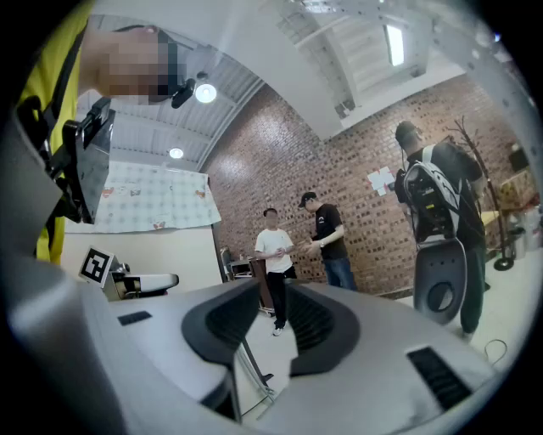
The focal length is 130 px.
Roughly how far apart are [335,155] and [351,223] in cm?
97.3

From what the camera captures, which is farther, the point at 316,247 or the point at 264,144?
the point at 264,144

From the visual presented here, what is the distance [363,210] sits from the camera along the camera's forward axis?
142.6 centimetres

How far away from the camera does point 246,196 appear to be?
2.905 metres

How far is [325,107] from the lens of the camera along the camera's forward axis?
1147mm

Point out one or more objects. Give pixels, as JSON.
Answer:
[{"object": "thin pole", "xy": [256, 364]}]

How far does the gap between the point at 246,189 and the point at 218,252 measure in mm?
2323

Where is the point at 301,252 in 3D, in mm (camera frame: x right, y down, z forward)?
(465, 594, 2015)

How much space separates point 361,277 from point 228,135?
15.397 feet

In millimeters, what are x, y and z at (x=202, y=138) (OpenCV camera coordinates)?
(-2530, -2800, 3833)

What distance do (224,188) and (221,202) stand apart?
1.505 feet

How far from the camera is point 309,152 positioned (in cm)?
187.9

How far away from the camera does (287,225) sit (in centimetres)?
219.5

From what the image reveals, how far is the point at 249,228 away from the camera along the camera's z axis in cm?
286.0

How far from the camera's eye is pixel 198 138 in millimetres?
3714

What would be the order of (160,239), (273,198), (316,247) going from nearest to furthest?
1. (160,239)
2. (316,247)
3. (273,198)

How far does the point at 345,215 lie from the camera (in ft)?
5.169

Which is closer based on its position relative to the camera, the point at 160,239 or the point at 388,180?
the point at 160,239
